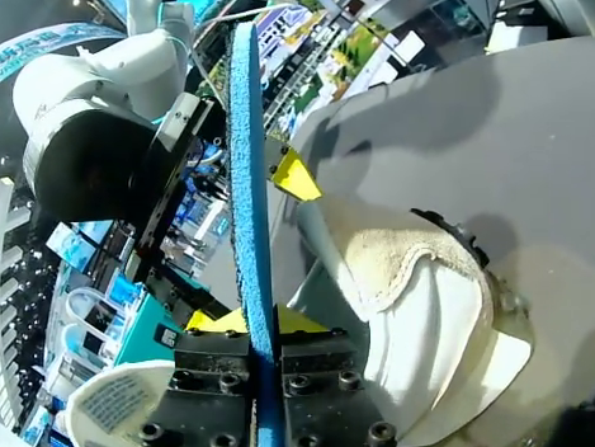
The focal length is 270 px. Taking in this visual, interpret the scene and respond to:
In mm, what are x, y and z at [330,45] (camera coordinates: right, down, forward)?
(353, -1724, 2192)

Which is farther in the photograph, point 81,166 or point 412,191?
point 412,191

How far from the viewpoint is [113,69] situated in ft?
0.657

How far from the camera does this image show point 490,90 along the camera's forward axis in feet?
0.601

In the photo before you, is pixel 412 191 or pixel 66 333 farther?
pixel 66 333

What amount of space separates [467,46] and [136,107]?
2.327 meters

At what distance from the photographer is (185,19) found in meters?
0.432

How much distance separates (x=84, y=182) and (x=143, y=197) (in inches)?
1.85

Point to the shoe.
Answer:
[426, 299]

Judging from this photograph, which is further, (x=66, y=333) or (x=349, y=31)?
(x=66, y=333)

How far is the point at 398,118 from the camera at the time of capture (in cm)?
32.0

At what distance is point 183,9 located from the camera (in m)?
0.431

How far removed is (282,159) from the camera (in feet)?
0.436

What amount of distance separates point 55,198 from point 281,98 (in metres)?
2.546

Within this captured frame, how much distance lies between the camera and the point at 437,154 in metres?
0.223

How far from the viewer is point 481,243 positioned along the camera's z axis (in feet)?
0.466

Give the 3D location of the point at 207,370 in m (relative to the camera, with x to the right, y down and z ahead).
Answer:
(-0.025, 0.043, 0.066)

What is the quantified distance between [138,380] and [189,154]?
0.426 feet
